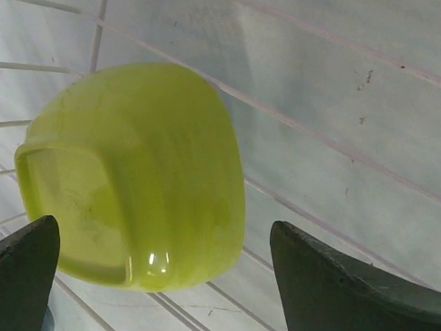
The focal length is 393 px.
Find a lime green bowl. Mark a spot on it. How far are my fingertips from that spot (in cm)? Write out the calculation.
Where the fingertips would meet: at (162, 229), depth ≈ 14.9 cm
Lime green bowl: at (142, 172), depth ≈ 12.5 cm
Ahead = object depth - fingertip depth = 12.5 - 14.9 = -2.4 cm
Right of the fingertips ≈ -0.6 cm
Down from the fingertips ≈ -2.1 cm
Total distance = √(ahead² + right² + down²) = √((-2.4)² + (-0.6)² + (-2.1)²) = 3.2 cm
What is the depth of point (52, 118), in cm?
14.3
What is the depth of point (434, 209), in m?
0.14
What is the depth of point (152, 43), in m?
0.19
